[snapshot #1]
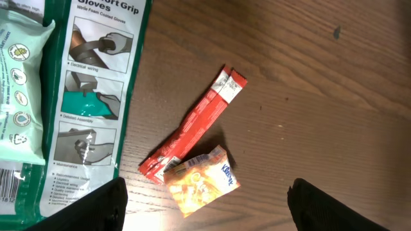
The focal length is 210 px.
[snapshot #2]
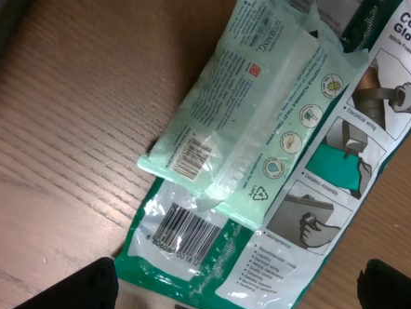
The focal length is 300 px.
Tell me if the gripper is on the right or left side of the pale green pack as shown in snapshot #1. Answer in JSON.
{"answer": "right"}
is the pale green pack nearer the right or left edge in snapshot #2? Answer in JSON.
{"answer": "right"}
